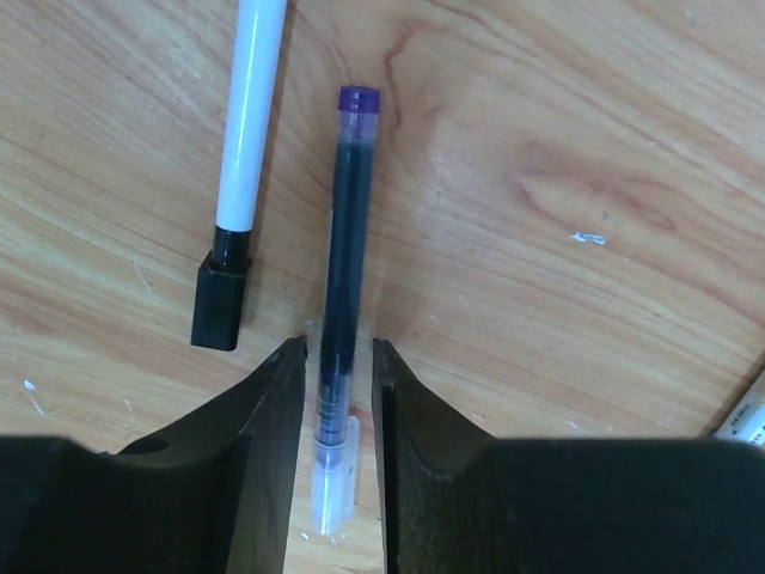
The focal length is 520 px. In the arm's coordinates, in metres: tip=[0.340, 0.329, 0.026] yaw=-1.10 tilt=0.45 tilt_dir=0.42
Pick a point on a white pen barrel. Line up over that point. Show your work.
White pen barrel: at (256, 56)
Where the gripper would land: (338, 351)
Gap right in the image: about -0.016 m
Gap up in the image: about 0.078 m
Image right, in the arm's axes = (cos(yaw), sin(yaw)) = (cos(-1.10), sin(-1.10)) = (0.454, -0.891)
Image up, in the arm's axes = (-sin(yaw), cos(yaw)) = (0.891, 0.454)
Move = gap right * image right + gap up * image up = -0.016 * (0.454, -0.891) + 0.078 * (0.891, 0.454) = (0.062, 0.050) m
Target = tip + move = (0.340, 0.329) + (0.062, 0.050) = (0.402, 0.379) m
Distance to move = sqrt(0.062^2 + 0.050^2) = 0.080 m
Lined up before moving (within 0.02 m)? 0.080 >= 0.02, so no
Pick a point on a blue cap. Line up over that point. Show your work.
Blue cap: at (357, 96)
Where the gripper would land: (338, 351)
Gap right in the image: about 0.005 m
Gap up in the image: about 0.069 m
Image right, in the arm's axes = (cos(yaw), sin(yaw)) = (cos(-1.10), sin(-1.10)) = (0.454, -0.891)
Image up, in the arm's axes = (-sin(yaw), cos(yaw)) = (0.891, 0.454)
Move = gap right * image right + gap up * image up = 0.005 * (0.454, -0.891) + 0.069 * (0.891, 0.454) = (0.064, 0.027) m
Target = tip + move = (0.340, 0.329) + (0.064, 0.027) = (0.404, 0.356) m
Distance to move = sqrt(0.064^2 + 0.027^2) = 0.069 m
Lined up before moving (within 0.02 m)? 0.069 >= 0.02, so no
